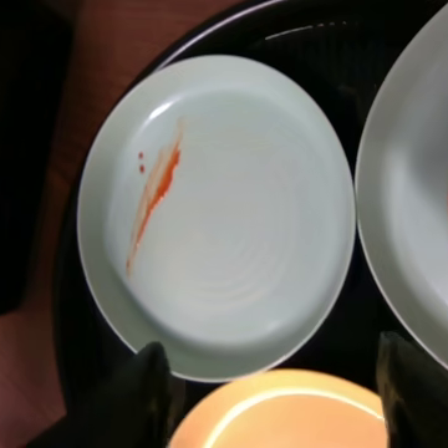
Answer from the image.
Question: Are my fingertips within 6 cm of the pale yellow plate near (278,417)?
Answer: No

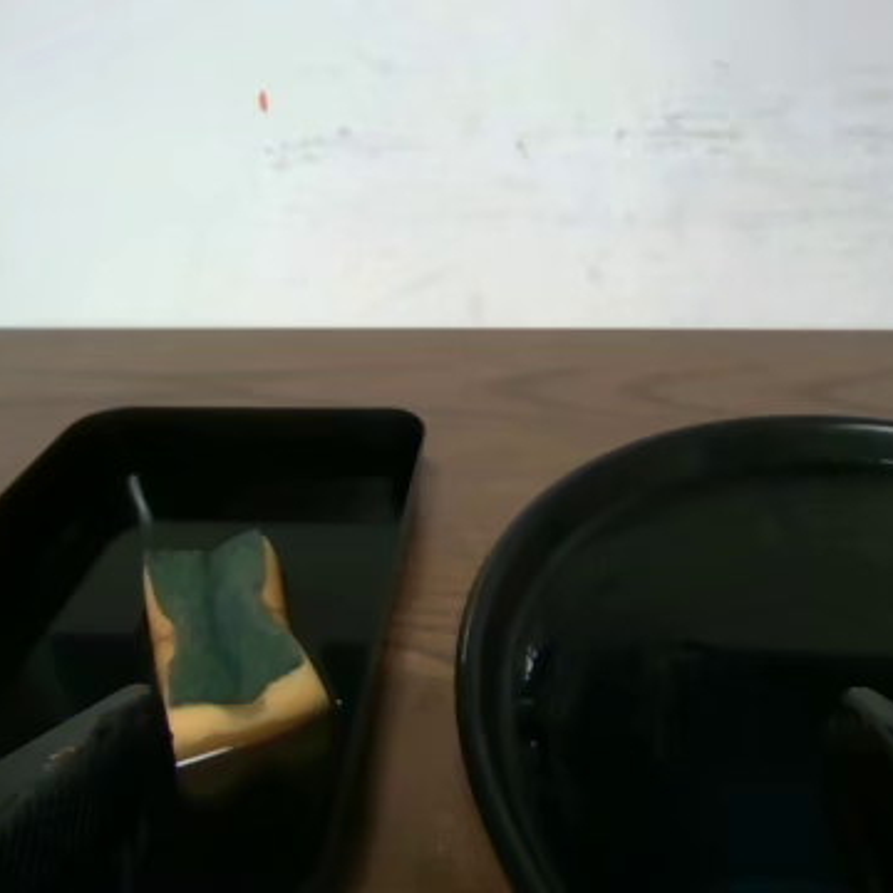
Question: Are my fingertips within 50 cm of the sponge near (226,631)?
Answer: Yes

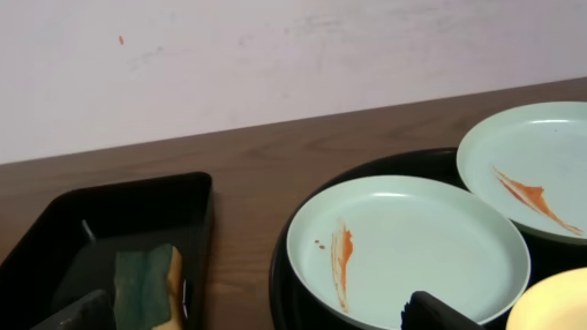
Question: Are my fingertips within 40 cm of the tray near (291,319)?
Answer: Yes

